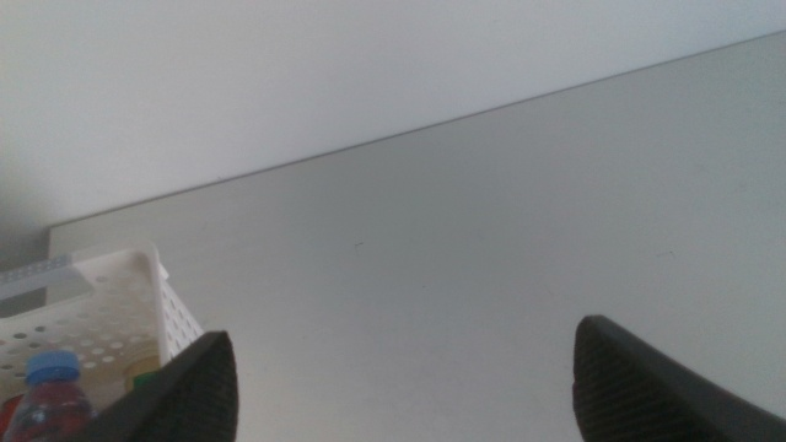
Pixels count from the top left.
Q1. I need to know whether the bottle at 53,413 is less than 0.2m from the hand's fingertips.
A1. No

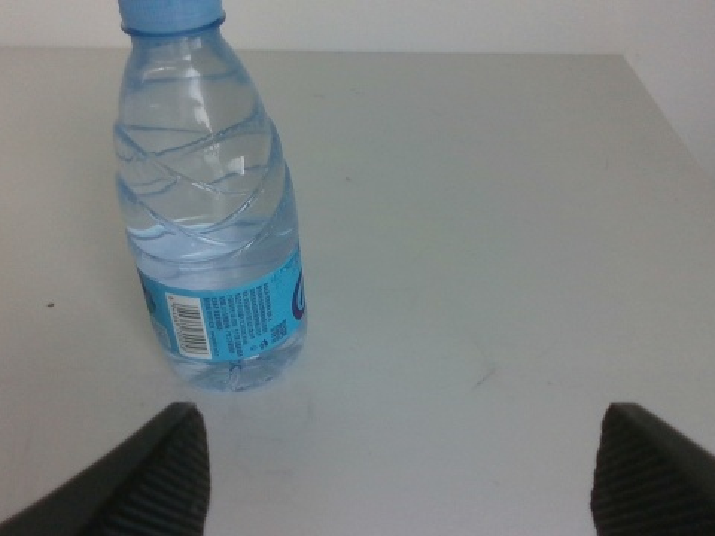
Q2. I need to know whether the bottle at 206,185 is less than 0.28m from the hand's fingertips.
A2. Yes

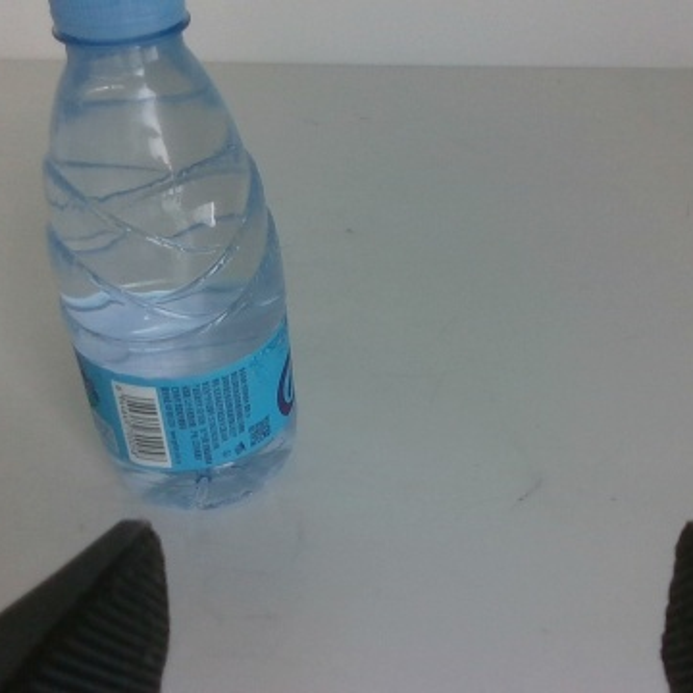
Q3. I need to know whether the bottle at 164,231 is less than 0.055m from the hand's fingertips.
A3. No

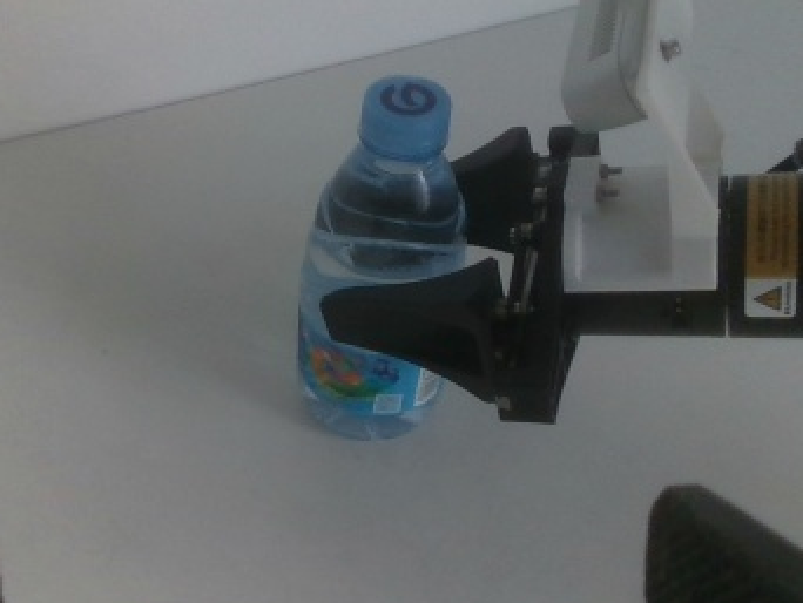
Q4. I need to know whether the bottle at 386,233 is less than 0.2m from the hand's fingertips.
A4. No

